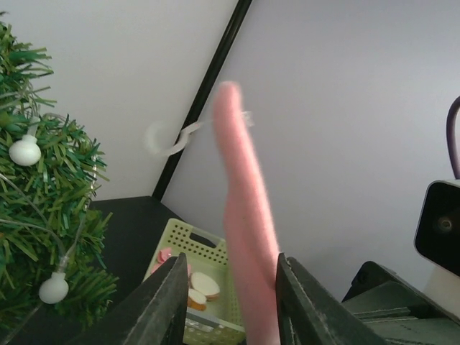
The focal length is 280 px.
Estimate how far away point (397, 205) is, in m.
0.71
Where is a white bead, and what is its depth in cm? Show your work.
Pixel: (53, 290)
Edge pixels: (46, 280), (64, 297)
Span in the image = sqrt((64 - 46)^2 + (297 - 280)^2) = 25 px
True span: about 1.5 cm
Depth = focal length * true span / span in the image = 280 * 1.5 / 25 = 16.8 cm
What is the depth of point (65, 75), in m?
0.58
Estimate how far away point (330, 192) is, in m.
0.78
